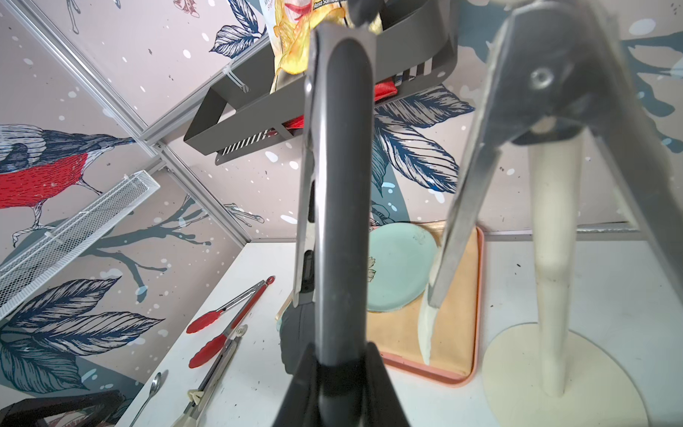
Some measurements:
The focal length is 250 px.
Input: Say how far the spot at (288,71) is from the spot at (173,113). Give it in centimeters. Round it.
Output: roughly 42 centimeters
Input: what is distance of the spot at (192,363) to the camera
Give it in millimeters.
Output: roughly 565 millimeters
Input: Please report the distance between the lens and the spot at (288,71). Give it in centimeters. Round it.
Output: roughly 27 centimeters
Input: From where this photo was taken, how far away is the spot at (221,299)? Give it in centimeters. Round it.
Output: roughly 72 centimeters
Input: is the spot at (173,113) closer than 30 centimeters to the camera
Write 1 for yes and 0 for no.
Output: 0
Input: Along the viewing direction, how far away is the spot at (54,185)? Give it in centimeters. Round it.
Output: roughly 57 centimeters
